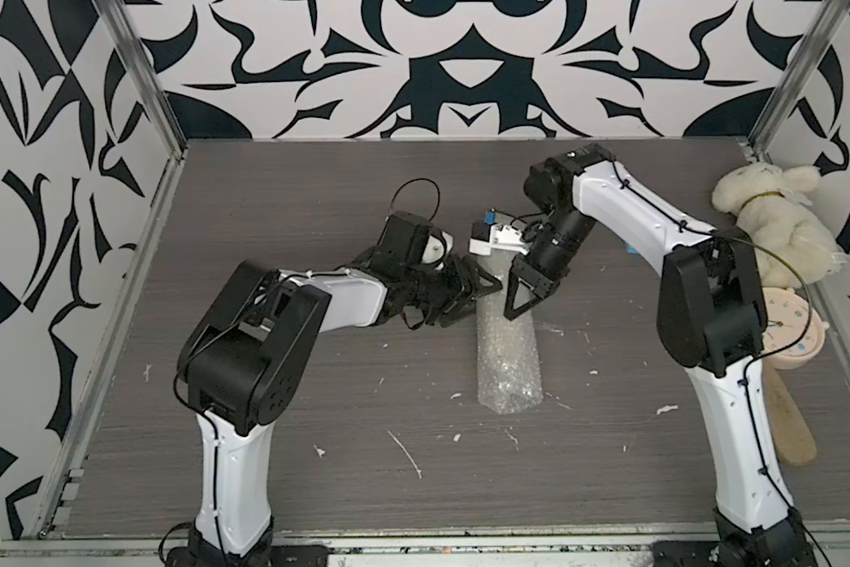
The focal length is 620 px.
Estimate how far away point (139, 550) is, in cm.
78.3
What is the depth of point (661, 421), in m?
0.88
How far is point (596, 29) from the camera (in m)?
1.08
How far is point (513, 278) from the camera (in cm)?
86.3
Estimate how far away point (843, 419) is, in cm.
88.9
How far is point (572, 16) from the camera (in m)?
1.07
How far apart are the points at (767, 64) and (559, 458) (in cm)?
80.8
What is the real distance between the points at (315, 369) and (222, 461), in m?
0.12
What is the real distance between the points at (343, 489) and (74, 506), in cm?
35.5
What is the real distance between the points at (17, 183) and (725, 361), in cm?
89.2
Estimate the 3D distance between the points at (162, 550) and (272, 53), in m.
0.79
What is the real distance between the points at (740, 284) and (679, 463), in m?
0.37
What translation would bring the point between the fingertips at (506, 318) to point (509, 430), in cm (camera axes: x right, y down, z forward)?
0.2, 15.6, -1.8
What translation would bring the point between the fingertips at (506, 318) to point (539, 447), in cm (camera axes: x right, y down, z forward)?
4.3, 17.4, -3.1
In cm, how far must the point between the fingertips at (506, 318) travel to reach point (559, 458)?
20.3
